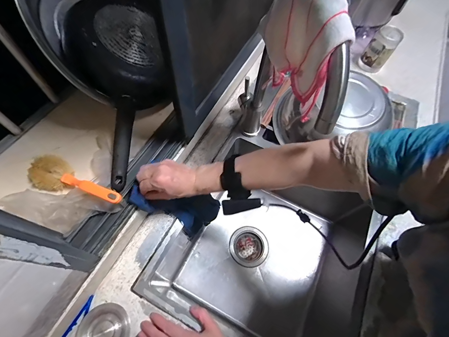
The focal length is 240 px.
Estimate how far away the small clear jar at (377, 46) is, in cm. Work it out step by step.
Edges: (395, 27), (364, 70)
Physical size parallel to the image plane ≈ 17.0 cm
Apparent size = √((395 − 364)² + (70 − 27)²) = 53 px
Distance from the camera = focal length × physical size ÷ apparent size = 240 × 17.0 ÷ 53 = 77.0 cm
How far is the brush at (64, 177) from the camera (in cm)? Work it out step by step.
Edges: (27, 175), (119, 193)
Physical size parallel to the image plane ≈ 17.5 cm
Apparent size = √((119 − 27)² + (193 − 175)²) = 94 px
Distance from the camera = focal length × physical size ÷ apparent size = 240 × 17.5 ÷ 94 = 44.7 cm
